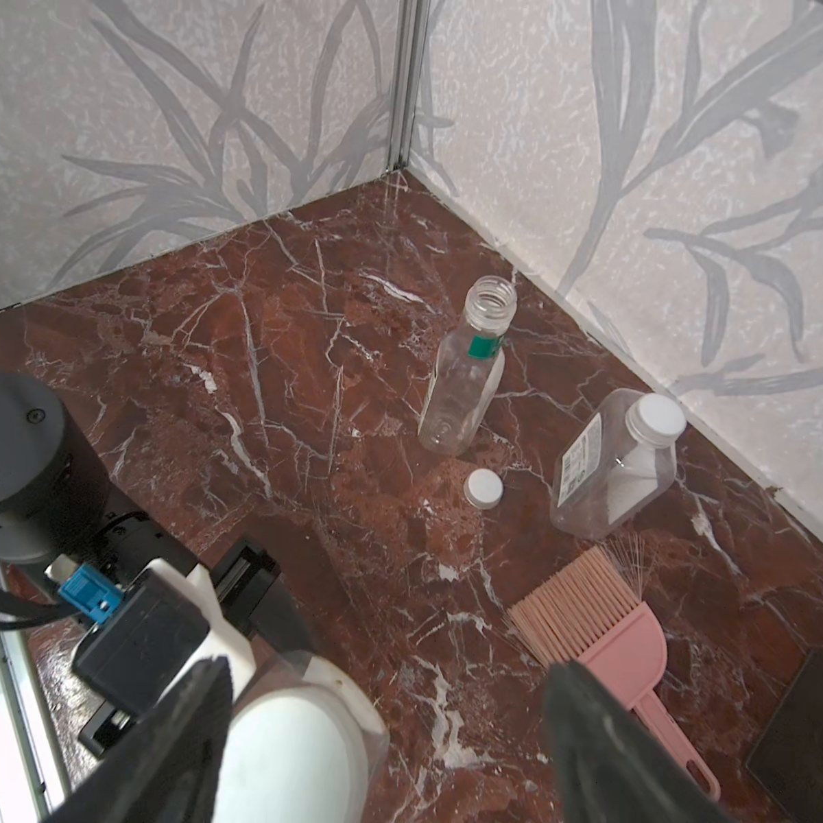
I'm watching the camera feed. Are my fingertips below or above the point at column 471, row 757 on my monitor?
Above.
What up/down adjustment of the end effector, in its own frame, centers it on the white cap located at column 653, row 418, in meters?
0.08 meters down.
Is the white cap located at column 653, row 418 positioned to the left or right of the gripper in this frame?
Right.
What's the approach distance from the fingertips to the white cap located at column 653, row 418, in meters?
0.27 meters.
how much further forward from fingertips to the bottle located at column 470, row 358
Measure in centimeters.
32 centimeters.
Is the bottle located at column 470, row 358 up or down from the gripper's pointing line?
Down.
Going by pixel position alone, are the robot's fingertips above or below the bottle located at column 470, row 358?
Below.
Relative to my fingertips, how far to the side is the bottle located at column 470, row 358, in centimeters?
7 centimeters to the right.
